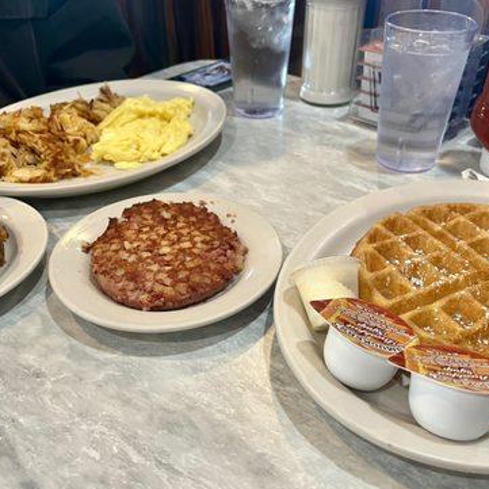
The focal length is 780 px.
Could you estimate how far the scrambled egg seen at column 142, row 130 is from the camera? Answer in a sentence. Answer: Along the camera's viewing axis, the scrambled egg seen at column 142, row 130 is 68.7 cm out.
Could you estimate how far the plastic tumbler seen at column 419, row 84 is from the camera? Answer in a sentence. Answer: Along the camera's viewing axis, the plastic tumbler seen at column 419, row 84 is 62.9 cm out.
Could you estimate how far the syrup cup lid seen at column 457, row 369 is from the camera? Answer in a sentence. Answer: Along the camera's viewing axis, the syrup cup lid seen at column 457, row 369 is 40.6 cm out.
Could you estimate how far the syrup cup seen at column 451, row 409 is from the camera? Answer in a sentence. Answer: Along the camera's viewing axis, the syrup cup seen at column 451, row 409 is 40.0 cm out.
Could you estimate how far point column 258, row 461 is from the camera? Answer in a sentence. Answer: Along the camera's viewing axis, point column 258, row 461 is 43.0 cm out.
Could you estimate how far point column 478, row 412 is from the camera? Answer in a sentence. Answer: Along the camera's viewing axis, point column 478, row 412 is 39.9 cm out.
